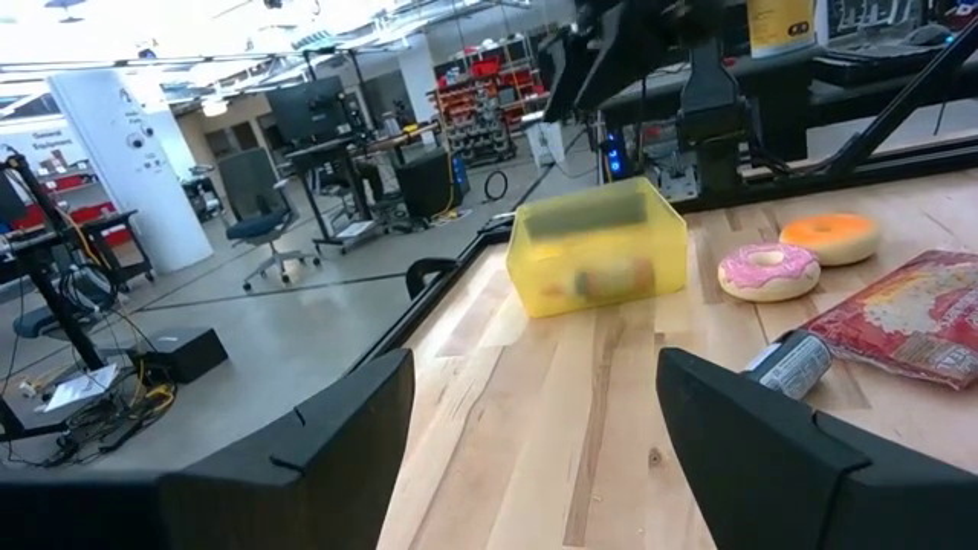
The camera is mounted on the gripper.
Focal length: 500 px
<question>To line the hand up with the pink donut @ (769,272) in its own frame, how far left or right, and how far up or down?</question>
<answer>232 mm right; 87 mm down</answer>
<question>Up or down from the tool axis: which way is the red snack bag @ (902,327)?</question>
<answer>Down</answer>
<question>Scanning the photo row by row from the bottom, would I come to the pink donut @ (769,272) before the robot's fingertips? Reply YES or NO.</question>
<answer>NO</answer>
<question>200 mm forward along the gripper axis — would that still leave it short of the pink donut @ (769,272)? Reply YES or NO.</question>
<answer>YES</answer>
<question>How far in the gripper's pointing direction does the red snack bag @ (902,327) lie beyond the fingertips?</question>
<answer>Around 206 mm</answer>
